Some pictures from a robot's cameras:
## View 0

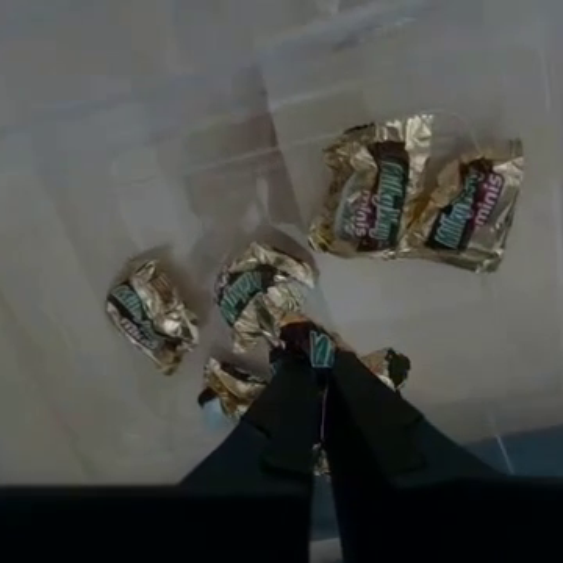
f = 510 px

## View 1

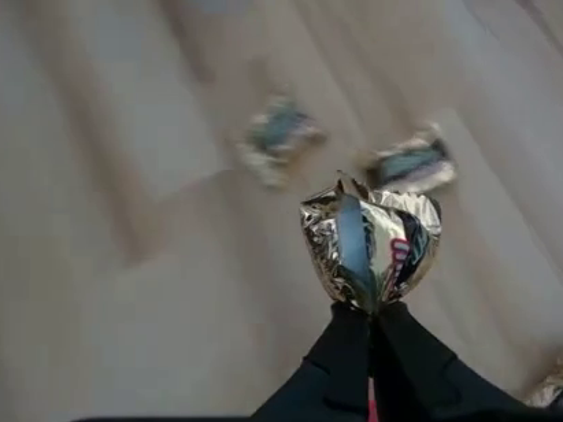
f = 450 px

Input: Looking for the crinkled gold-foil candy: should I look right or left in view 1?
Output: right
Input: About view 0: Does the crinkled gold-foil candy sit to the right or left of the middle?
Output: left
